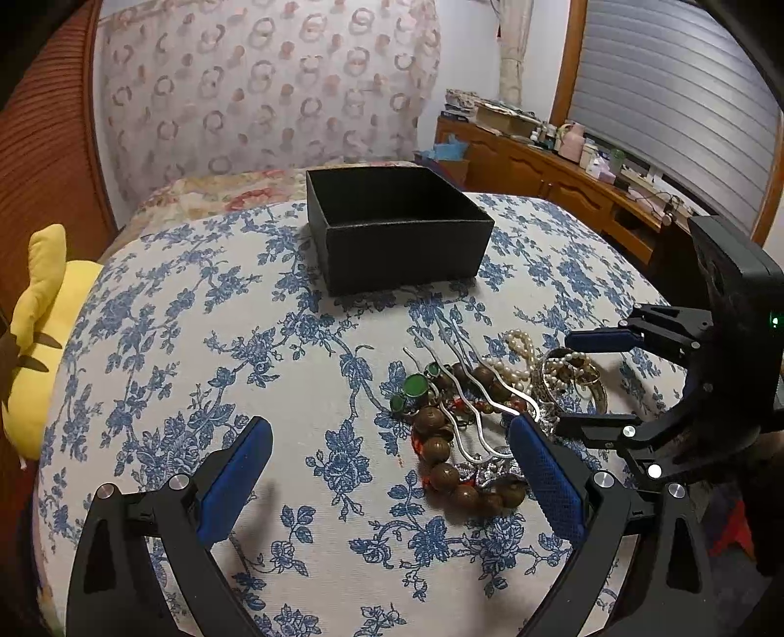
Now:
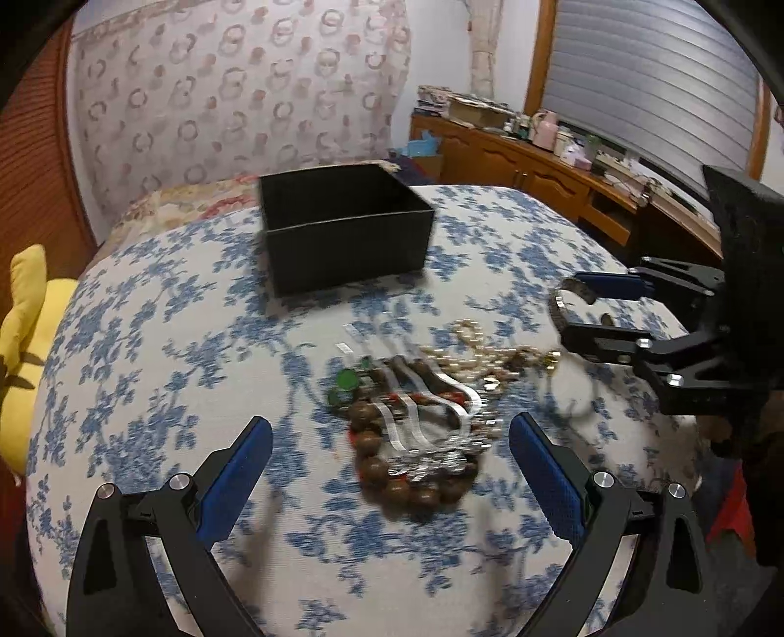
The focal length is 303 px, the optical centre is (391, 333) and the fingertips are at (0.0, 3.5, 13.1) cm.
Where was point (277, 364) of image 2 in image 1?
[335, 365]
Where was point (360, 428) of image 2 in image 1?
[429, 434]
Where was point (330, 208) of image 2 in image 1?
[381, 209]
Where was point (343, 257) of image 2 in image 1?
[402, 260]
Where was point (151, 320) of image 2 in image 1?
[189, 310]
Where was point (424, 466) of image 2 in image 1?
[488, 472]
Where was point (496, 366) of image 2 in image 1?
[547, 378]
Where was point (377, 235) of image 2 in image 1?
[438, 241]
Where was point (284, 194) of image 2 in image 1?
[338, 191]
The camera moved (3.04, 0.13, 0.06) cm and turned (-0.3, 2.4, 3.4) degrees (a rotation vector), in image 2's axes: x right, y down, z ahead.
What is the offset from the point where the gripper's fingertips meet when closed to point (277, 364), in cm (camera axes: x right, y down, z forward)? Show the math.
Match in image 1: (335, 365)
Lens distortion: too large to triangulate
Depth ≈ 17.4 cm
Right of the camera ≈ -7.0 cm
Down from the camera ≈ 1.9 cm
From the fingertips = (right, down, depth) − fingertips = (-7.0, 1.9, 17.4) − (0.0, 3.5, 13.1) = (-7.0, -1.6, 4.3) cm
Would the fingertips close on that exact spot? no
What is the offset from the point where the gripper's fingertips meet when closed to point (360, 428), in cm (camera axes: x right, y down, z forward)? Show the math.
Match in image 1: (429, 434)
Lens distortion: small
Without the rotation = (429, 434) rotated by (0.3, -2.4, -3.4) degrees = (422, 430)
Parallax in x = 422 − 360 = 62 px
Pixels from centre = 422 − 391 = 31 px
Depth = (focal length × move right − pixels from centre × move ahead) / parallax = (303 × 3.04 − 31 × 0.06) / 62 = (921.12 − 1.86) / 62 = 919.26 / 62 = 14.8 cm
Right of the camera ≈ -1.6 cm
Down from the camera ≈ 4.8 cm
From the fingertips = (right, down, depth) − fingertips = (-1.6, 4.8, 14.8) − (0.0, 3.5, 13.1) = (-1.6, 1.3, 1.7) cm
Would the fingertips close on that exact spot? maybe
